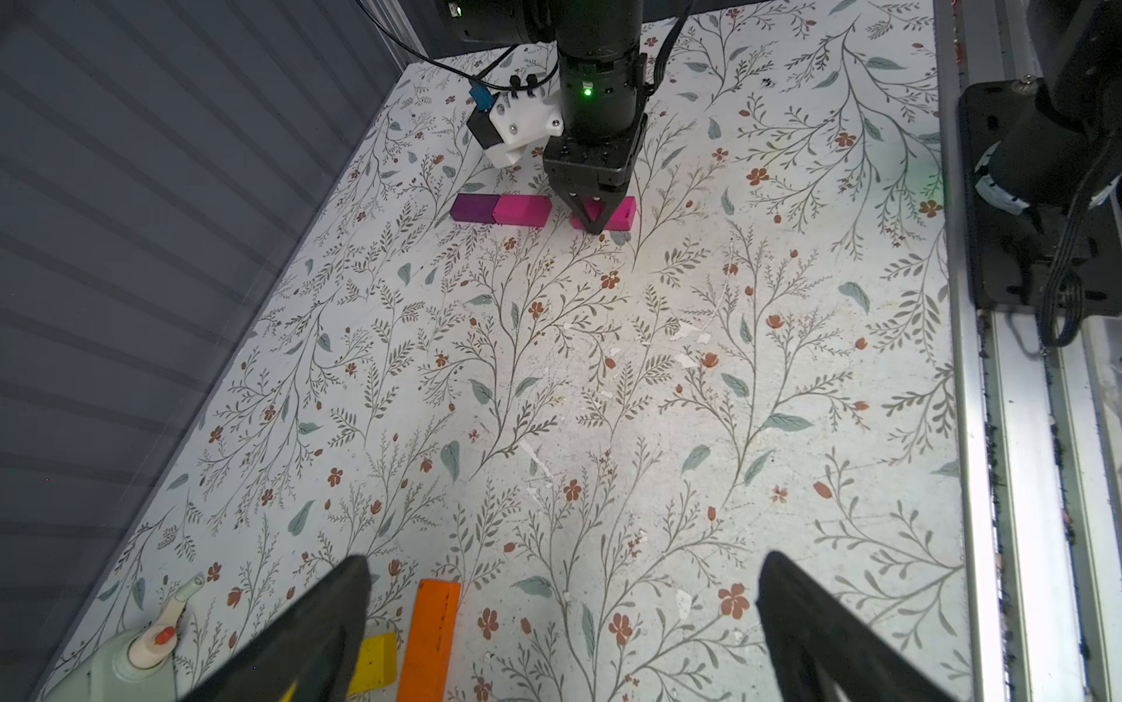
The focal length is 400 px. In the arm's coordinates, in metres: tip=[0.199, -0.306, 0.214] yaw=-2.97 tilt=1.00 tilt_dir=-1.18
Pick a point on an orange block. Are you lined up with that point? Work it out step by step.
Orange block: pixel (438, 595)
Where the gripper would land, going straight down: (655, 574)
Gap right in the picture ≈ -0.154 m
Gap up in the picture ≈ -0.013 m
Picture right, in the arm's axes = (cos(yaw), sin(yaw)) = (cos(-2.97), sin(-2.97)) = (-0.985, -0.171)
Picture up, in the arm's axes = (-sin(yaw), cos(yaw)) = (0.171, -0.985)
Move = gap right * picture right + gap up * picture up = -0.154 * (-0.985, -0.171) + (-0.013) * (0.171, -0.985) = (0.149, 0.039) m
Target = tip + move = (0.199, -0.306) + (0.149, 0.039) = (0.348, -0.267) m
Length of the move = sqrt(0.149^2 + 0.039^2) = 0.154 m
Lined up (within 0.02 m)? 0.154 >= 0.02, so no
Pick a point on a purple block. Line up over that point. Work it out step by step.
Purple block: pixel (473, 208)
Where the gripper would land, going straight down: (655, 574)
Gap right in the picture ≈ -0.159 m
Gap up in the picture ≈ 0.339 m
Picture right, in the arm's axes = (cos(yaw), sin(yaw)) = (cos(-2.97), sin(-2.97)) = (-0.985, -0.171)
Picture up, in the arm's axes = (-sin(yaw), cos(yaw)) = (0.171, -0.985)
Move = gap right * picture right + gap up * picture up = -0.159 * (-0.985, -0.171) + 0.339 * (0.171, -0.985) = (0.215, -0.307) m
Target = tip + move = (0.199, -0.306) + (0.215, -0.307) = (0.414, -0.613) m
Length of the move = sqrt(0.215^2 + (-0.307)^2) = 0.375 m
Lined up to begin with (within 0.02 m)? 0.375 >= 0.02, so no
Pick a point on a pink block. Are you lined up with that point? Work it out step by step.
Pink block: pixel (523, 210)
Where the gripper would land, going straight down: (655, 574)
Gap right in the picture ≈ -0.098 m
Gap up in the picture ≈ 0.317 m
Picture right, in the arm's axes = (cos(yaw), sin(yaw)) = (cos(-2.97), sin(-2.97)) = (-0.985, -0.171)
Picture up, in the arm's axes = (-sin(yaw), cos(yaw)) = (0.171, -0.985)
Move = gap right * picture right + gap up * picture up = -0.098 * (-0.985, -0.171) + 0.317 * (0.171, -0.985) = (0.151, -0.295) m
Target = tip + move = (0.199, -0.306) + (0.151, -0.295) = (0.350, -0.601) m
Length of the move = sqrt(0.151^2 + (-0.295)^2) = 0.331 m
Lined up (within 0.02 m)? 0.331 >= 0.02, so no
